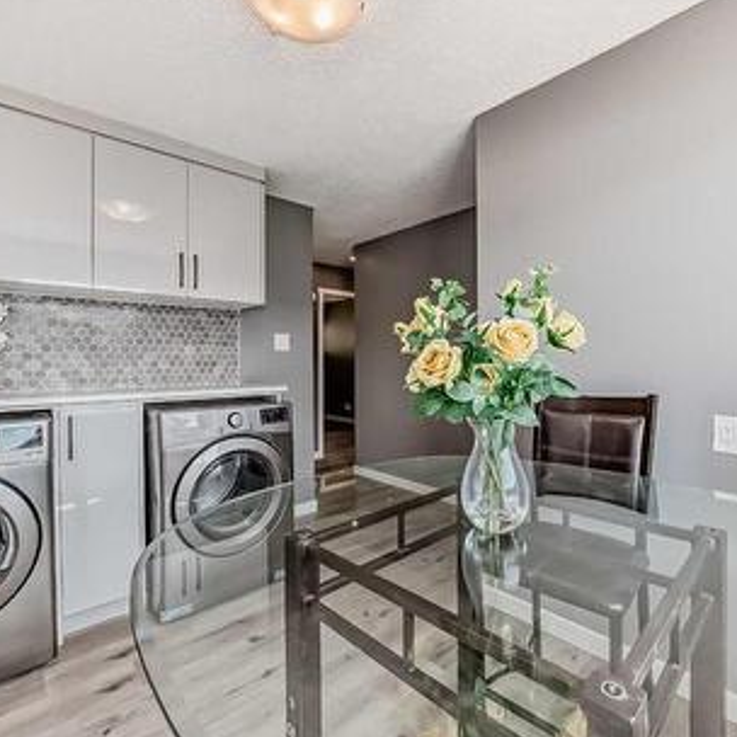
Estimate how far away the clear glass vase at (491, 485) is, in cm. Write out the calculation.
Edges: (496, 420), (495, 536)
True span ≈ 28.2 cm
Span in pixels = √((496 - 495)² + (536 - 420)²) = 116 px
Focal length ≈ 440 px
Depth = focal length × true span / span in pixels = 440 × 28.2 / 116 = 107.0 cm
